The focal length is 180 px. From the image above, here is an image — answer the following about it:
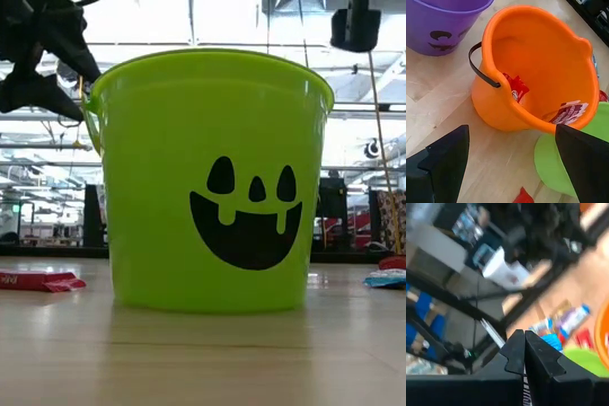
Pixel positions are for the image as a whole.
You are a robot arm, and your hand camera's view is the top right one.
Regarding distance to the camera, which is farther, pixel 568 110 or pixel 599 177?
pixel 568 110

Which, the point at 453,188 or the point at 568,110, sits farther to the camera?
the point at 568,110

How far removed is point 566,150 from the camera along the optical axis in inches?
3.77

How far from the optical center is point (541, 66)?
0.312 m

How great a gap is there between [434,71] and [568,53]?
209 mm

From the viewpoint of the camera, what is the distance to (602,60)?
0.548m

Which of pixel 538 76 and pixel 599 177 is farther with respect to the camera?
pixel 538 76

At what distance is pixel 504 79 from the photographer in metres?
0.168

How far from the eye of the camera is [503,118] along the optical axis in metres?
0.235

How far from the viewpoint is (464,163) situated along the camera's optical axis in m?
0.094

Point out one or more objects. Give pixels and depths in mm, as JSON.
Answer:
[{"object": "orange bucket", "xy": [538, 74], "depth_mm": 322}]

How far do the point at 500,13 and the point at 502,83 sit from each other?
9.5 cm

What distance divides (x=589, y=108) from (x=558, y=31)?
0.116 m

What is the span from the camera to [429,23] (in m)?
0.216

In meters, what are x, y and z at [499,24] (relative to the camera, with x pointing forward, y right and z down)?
(0.216, -0.009, -0.091)

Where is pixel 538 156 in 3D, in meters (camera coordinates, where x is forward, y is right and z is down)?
(0.311, 0.051, 0.093)

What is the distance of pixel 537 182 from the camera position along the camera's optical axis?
31.1 cm

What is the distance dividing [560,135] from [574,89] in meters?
0.186
